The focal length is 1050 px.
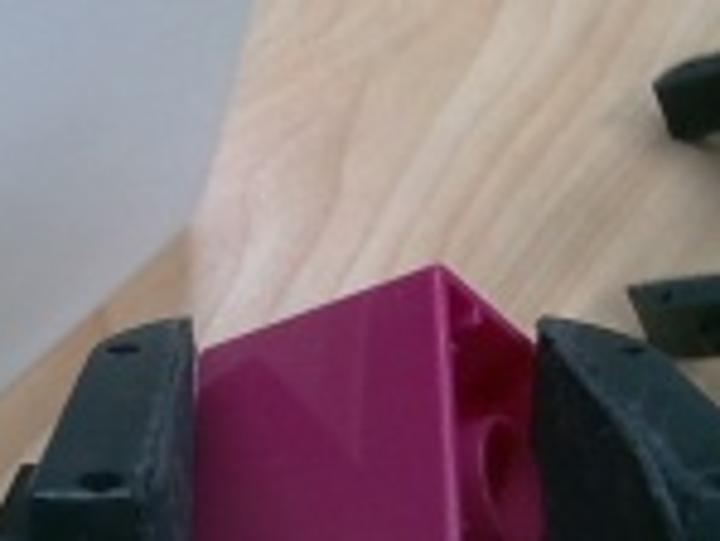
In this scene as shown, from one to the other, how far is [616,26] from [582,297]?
11.3cm

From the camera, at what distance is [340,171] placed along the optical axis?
29.1 centimetres

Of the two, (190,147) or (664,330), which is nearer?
(190,147)

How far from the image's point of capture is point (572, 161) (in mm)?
316

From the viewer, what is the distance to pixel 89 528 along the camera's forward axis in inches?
2.74

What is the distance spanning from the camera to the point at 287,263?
269 millimetres

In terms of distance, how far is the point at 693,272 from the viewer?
0.996 ft

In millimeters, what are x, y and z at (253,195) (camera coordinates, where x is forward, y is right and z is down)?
(279, -29, -20)

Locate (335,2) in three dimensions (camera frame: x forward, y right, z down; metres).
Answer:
(0.329, -0.008, -0.082)

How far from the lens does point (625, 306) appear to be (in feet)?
0.95

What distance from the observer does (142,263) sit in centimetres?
24.2

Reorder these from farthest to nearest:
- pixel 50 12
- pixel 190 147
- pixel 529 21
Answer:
1. pixel 529 21
2. pixel 190 147
3. pixel 50 12

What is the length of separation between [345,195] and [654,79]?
12.0 centimetres

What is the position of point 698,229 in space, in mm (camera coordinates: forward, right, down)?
(313, 96, -11)

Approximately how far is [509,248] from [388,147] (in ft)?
0.15

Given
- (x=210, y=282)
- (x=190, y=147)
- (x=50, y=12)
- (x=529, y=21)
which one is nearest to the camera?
(x=50, y=12)

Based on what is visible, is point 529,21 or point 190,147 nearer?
point 190,147

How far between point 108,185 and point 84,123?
2.8cm

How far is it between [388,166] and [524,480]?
205 mm

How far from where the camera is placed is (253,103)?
0.976 feet

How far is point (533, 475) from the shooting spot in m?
0.10

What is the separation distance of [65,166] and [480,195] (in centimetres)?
15.1
